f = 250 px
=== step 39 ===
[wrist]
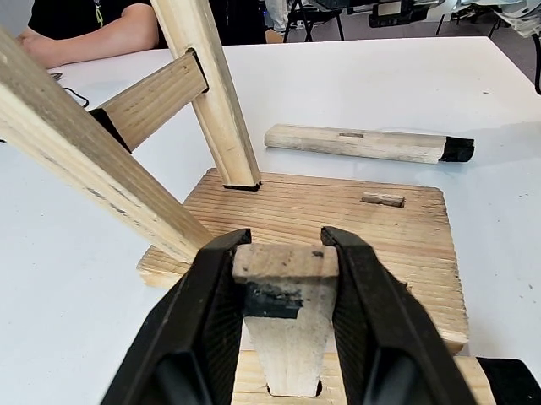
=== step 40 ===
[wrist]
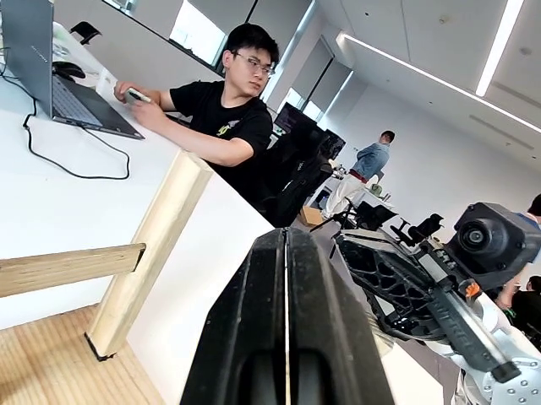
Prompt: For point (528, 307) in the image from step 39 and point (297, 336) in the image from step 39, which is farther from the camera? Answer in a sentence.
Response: Point (528, 307) in the image from step 39 is further away.

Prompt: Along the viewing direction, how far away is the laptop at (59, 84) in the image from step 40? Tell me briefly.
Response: About 26.0 inches from the camera.

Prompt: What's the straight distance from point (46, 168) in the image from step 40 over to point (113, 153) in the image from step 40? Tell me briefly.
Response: Estimated: 6.5 inches.

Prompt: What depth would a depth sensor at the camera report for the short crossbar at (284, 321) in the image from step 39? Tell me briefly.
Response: Around 3.2 inches.

